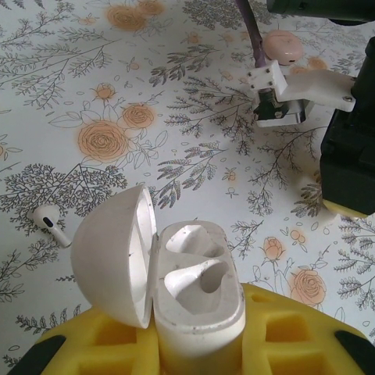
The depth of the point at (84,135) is 24.8 centimeters.
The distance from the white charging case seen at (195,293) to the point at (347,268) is 22.3 centimeters.
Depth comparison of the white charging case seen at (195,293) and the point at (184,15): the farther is the point at (184,15).
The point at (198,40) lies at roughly 35.0 centimeters from the camera.
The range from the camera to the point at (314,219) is 26.3 centimeters.
